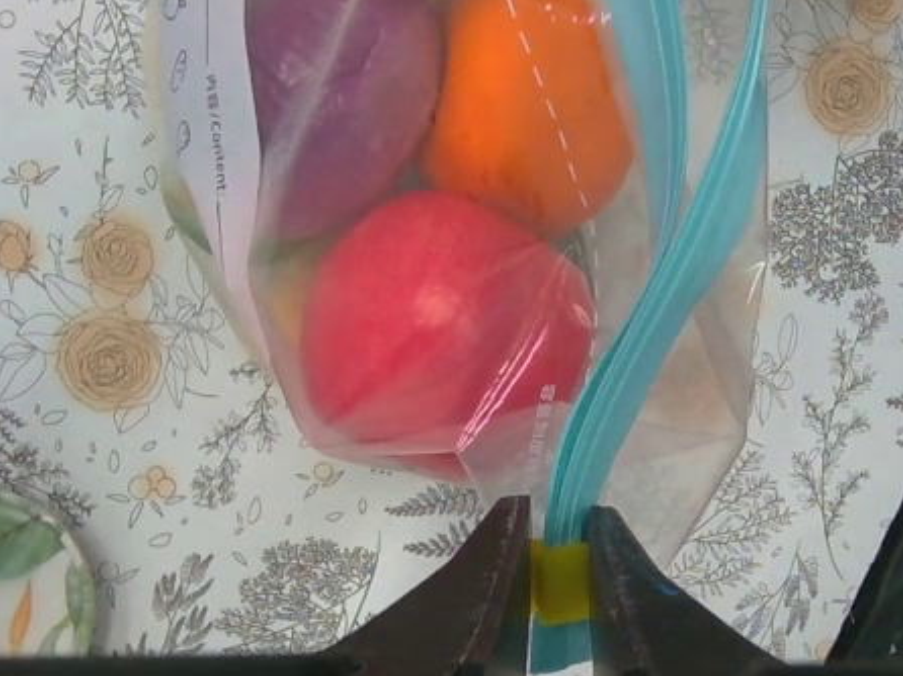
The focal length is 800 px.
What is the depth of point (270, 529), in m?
0.325
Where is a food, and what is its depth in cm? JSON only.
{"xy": [345, 114], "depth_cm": 18.0}
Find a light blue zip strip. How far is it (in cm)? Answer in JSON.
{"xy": [687, 270], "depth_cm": 13.5}
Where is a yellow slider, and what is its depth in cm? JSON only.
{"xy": [561, 567], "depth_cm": 13.8}
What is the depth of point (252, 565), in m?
0.326
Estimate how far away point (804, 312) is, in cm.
34.9
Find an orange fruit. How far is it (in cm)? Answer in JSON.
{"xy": [529, 138], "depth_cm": 19.6}
